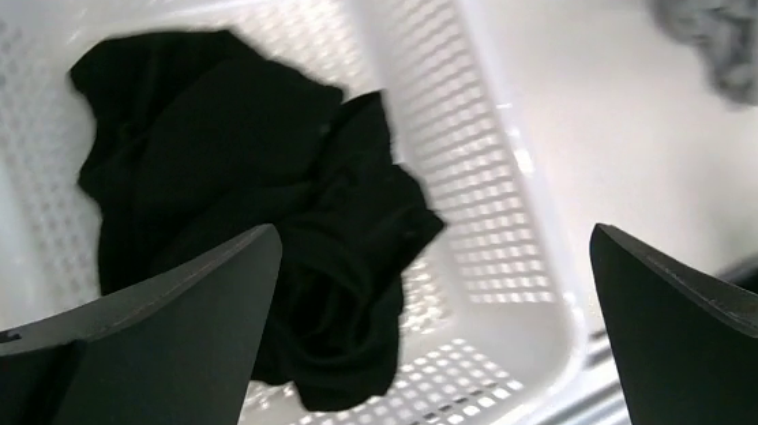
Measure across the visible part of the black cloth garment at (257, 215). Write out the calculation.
True size ≈ 19.0 cm
Endpoints: (92, 149), (399, 273)
Apparent size = sqrt((399 - 92)^2 + (273 - 149)^2) = 331 px
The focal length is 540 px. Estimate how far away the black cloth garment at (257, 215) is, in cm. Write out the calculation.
Depth = focal length * true size / apparent size = 540 * 19.0 / 331 = 31.0 cm
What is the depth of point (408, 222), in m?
0.343
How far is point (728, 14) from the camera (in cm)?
51.6
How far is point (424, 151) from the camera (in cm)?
38.6
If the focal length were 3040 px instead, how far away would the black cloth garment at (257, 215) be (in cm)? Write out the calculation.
Depth = focal length * true size / apparent size = 3040 * 19.0 / 331 = 174.5 cm
